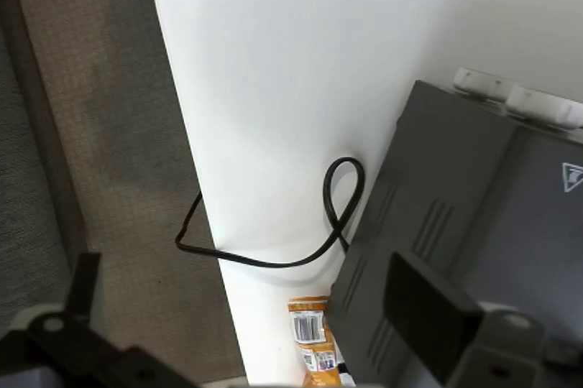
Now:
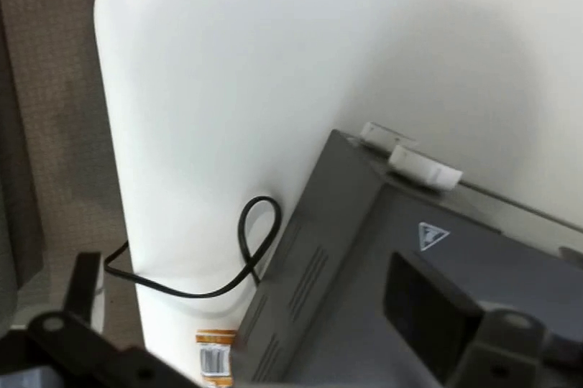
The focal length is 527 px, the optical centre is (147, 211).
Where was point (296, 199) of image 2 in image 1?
[381, 157]
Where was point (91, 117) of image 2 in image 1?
[120, 99]
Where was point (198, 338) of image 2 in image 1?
[290, 307]
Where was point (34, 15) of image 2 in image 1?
[52, 1]
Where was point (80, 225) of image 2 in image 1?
[119, 209]
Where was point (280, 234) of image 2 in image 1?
[366, 194]
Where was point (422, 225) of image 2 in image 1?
[565, 166]
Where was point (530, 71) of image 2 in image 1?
out of view
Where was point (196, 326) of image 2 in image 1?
[287, 295]
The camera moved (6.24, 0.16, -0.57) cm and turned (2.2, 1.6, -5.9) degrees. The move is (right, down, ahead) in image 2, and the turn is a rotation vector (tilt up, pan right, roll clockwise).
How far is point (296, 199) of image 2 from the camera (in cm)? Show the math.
Match in image 1: (381, 157)
Lens distortion: small
Without the rotation = (381, 157) rotated by (-2.2, -1.6, 5.9) degrees = (366, 201)
Disparity in x = 366 − 296 = 70 px
Pixels from centre = 366 − 147 = 219 px
Depth = (focal length × move right − pixels from centre × move ahead) ÷ disparity = (527 × 6.24 − 219 × (-0.57)) ÷ 70 = (3288.48 − (-124.83)) ÷ 70 = 3413.31 ÷ 70 = 48.8 cm
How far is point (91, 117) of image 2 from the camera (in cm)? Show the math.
Match in image 1: (120, 99)
Lens distortion: small
Without the rotation = (120, 99) rotated by (-2.2, -1.6, 5.9) degrees = (116, 117)
Disparity in x = 116 − 91 = 25 px
Pixels from centre = 116 − 147 = -31 px
Depth = (focal length × move right − pixels from centre × move ahead) ÷ disparity = (527 × 6.24 − (-31) × (-0.57)) ÷ 25 = (3288.48 − 17.67) ÷ 25 = 3270.81 ÷ 25 = 130.8 cm
